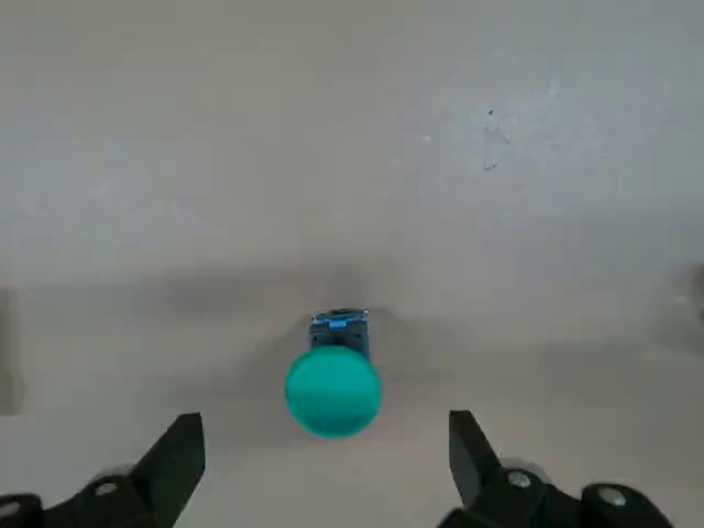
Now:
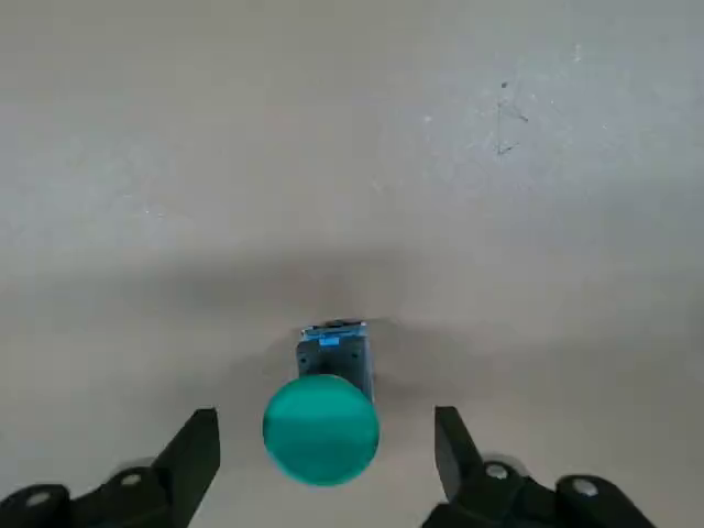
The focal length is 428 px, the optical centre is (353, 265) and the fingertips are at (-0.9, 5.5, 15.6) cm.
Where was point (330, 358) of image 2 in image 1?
[338, 336]
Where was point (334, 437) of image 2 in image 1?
[345, 395]
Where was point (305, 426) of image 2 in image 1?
[320, 385]
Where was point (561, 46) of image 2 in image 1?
[537, 84]
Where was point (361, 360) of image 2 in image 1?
[364, 340]
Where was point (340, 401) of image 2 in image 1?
[350, 366]
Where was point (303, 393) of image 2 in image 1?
[319, 357]
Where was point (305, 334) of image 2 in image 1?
[315, 319]
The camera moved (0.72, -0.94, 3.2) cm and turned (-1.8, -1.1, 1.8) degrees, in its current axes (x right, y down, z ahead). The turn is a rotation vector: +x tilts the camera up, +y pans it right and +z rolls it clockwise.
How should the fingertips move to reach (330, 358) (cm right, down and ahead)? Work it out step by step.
Same point in image 1: (338, 336)
Lens distortion: small
With the camera's turn undone = (338, 336) rotated by (1.8, 1.1, -1.8) degrees = (348, 323)
Parallax in y = 323 - 358 = -35 px
Pixels from centre = 323 - 265 = 58 px
Depth = (focal length × move down - pixels from centre × move ahead) / parallax = (428 × (-0.94) - 58 × 3.2) / (-35) = (-402.32 - 185.6) / (-35) = -587.92 / (-35) = 16.8 cm
Right of the camera = (x - centre x) × depth / focal length = (330 - 353) × 16.8 / 428 = -0.9 cm
Down from the camera = (y - centre y) × depth / focal length = (358 - 265) × 16.8 / 428 = 3.7 cm
From the fingertips = (right, down, depth) - fingertips = (-0.9, 3.7, 16.8) - (-0.9, 5.5, 15.6) = (0.0, -1.8, 1.2) cm
Between the fingers? maybe
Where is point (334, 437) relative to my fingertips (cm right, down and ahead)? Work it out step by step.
Same point in image 1: (345, 395)
Lens distortion: small
With the camera's turn undone = (345, 395) rotated by (1.8, 1.1, -1.8) degrees = (357, 380)
Parallax in y = 380 - 437 = -57 px
Pixels from centre = 380 - 265 = 115 px
Depth = (focal length × move down - pixels from centre × move ahead) / parallax = (428 × (-0.94) - 115 × 3.2) / (-57) = (-402.32 - 368) / (-57) = -770.32 / (-57) = 13.5 cm
Right of the camera = (x - centre x) × depth / focal length = (334 - 353) × 13.5 / 428 = -0.6 cm
Down from the camera = (y - centre y) × depth / focal length = (437 - 265) × 13.5 / 428 = 5.4 cm
From the fingertips = (right, down, depth) - fingertips = (-0.6, 5.4, 13.5) - (-0.9, 5.5, 15.6) = (0.3, -0.1, -2.1) cm
Between the fingers? yes
